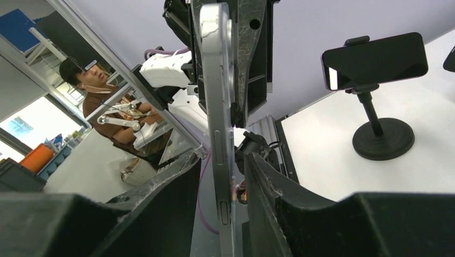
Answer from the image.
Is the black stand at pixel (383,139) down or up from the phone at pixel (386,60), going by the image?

down

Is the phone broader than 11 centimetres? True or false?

False

